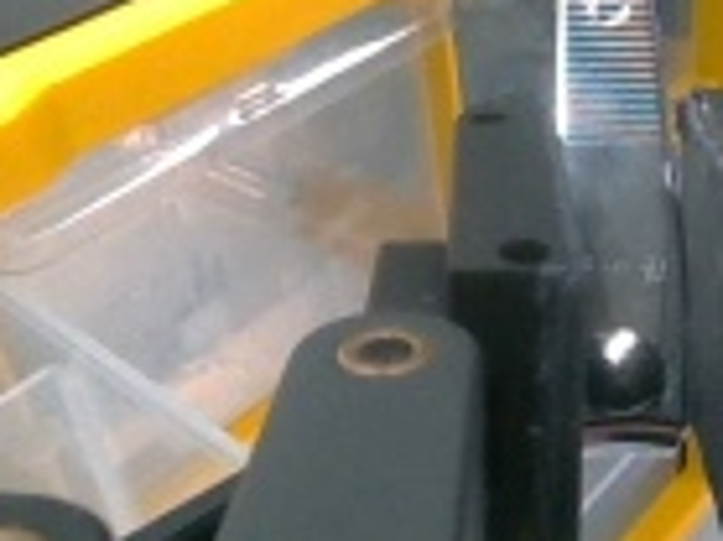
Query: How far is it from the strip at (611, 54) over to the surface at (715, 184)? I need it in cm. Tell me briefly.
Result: approx 3.4 centimetres
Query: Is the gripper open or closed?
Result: It can't be told from this view.
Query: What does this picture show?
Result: It is a blurry close-up of dark grey mechanical parts and a shiny metal piece in front of clear plastic with yellow edges.
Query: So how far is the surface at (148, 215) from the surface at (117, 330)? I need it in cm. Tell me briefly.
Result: 2.4 centimetres or so.
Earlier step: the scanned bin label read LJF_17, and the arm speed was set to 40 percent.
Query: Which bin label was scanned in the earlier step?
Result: The scanned bin label was LJF_17.
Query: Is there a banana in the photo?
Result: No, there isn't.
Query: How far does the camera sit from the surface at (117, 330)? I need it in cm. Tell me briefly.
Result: Roughly 23.0 centimetres from the viewpoint.
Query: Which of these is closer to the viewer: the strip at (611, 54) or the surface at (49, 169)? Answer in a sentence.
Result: It's the strip at (611, 54).
